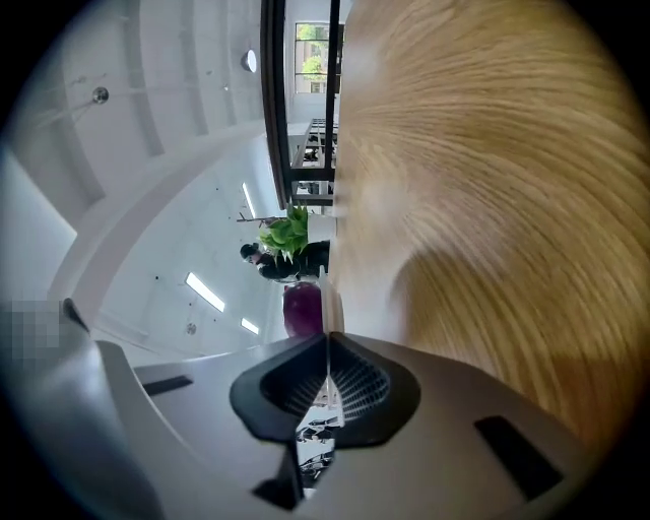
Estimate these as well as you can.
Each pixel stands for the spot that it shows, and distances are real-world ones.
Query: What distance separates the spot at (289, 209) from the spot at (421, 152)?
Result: about 44.9 centimetres
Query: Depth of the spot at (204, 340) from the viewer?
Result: about 262.5 centimetres
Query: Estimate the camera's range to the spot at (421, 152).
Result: about 7.7 centimetres
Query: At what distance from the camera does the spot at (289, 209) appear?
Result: about 47.8 centimetres
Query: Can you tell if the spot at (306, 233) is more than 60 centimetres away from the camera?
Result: no
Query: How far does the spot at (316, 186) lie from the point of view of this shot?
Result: about 452.1 centimetres
